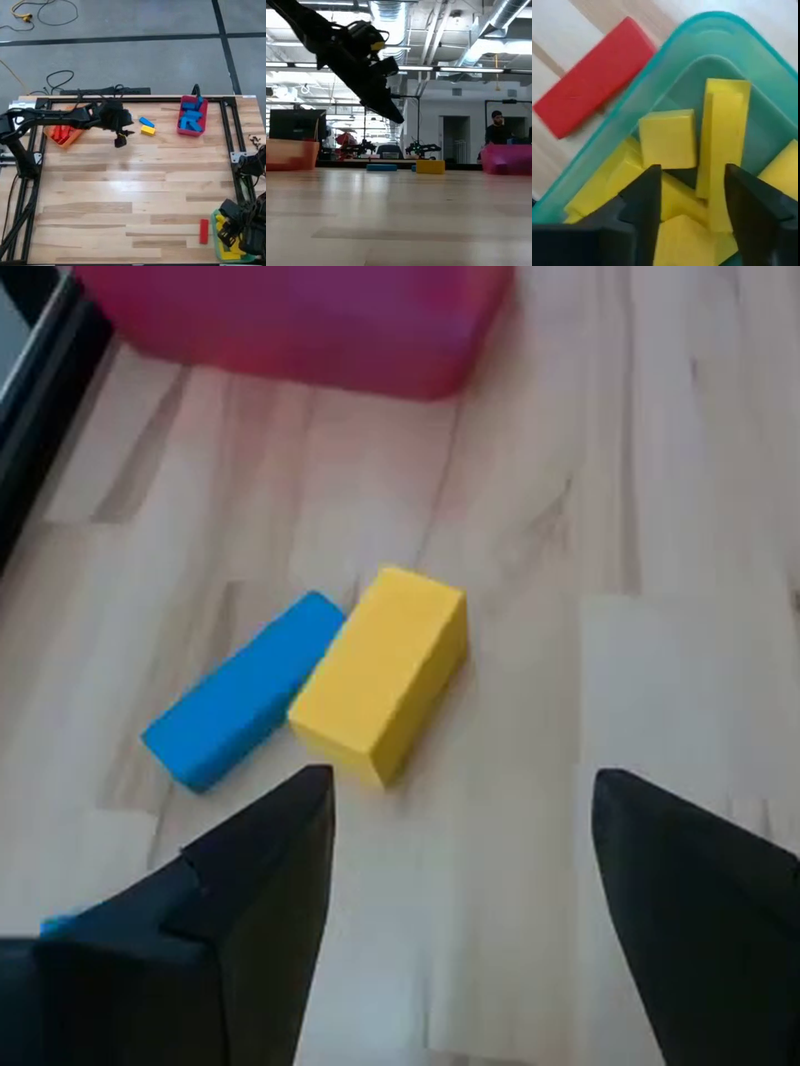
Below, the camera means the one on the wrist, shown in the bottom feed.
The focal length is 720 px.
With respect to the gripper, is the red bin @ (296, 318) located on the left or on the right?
Left.
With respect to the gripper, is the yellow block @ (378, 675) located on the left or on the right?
Left.
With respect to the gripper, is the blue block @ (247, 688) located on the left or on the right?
Left.
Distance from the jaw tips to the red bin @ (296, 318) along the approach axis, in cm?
Around 22.4cm forward.
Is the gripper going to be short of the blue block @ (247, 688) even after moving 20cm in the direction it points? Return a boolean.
False
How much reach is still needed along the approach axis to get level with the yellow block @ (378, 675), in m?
0.107m.
